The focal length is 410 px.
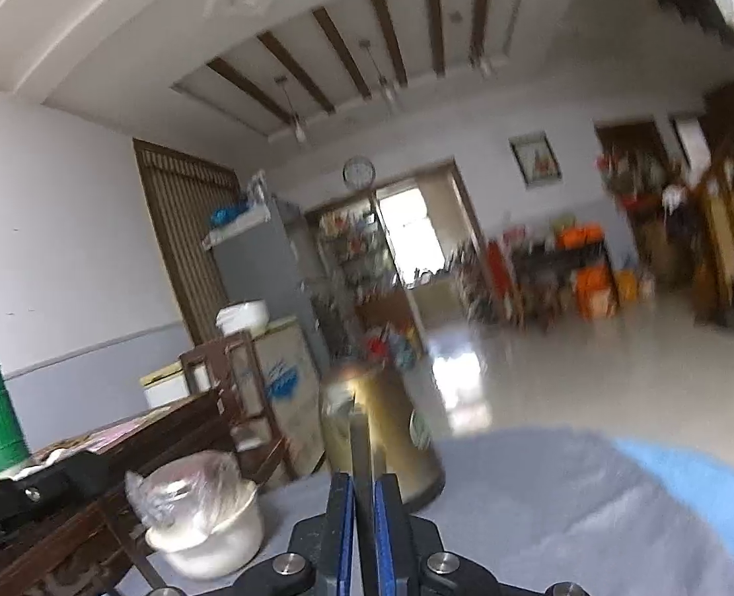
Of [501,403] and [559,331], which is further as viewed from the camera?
[559,331]

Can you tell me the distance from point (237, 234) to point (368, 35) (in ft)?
6.090

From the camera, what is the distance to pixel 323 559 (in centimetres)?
7.5

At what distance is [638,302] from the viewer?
3.470 metres

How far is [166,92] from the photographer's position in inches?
88.85

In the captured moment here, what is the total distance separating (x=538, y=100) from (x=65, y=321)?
486.6 cm

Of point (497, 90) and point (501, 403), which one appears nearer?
point (501, 403)

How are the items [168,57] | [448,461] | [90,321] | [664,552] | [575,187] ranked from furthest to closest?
[575,187] > [168,57] > [90,321] > [448,461] > [664,552]

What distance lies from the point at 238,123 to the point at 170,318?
1.903 metres

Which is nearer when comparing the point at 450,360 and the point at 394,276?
the point at 450,360

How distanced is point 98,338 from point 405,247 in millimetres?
3641

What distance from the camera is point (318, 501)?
1.961 feet

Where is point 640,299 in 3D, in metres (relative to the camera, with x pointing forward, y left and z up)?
(3.542, -2.825, 0.115)

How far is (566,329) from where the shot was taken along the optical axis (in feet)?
11.307

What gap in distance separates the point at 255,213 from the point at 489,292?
2835 millimetres

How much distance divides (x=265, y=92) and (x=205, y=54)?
37.25 inches

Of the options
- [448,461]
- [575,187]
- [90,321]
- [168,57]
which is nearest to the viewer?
[448,461]

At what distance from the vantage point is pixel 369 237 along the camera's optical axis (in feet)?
15.295

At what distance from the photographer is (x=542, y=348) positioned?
10.238 ft

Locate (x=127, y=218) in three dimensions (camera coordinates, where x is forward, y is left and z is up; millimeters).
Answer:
(2183, 1462, 560)

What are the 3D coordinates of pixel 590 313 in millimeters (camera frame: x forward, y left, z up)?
(3567, -2182, -71)

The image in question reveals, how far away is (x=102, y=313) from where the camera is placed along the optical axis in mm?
1768

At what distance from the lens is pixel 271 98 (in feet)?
10.252
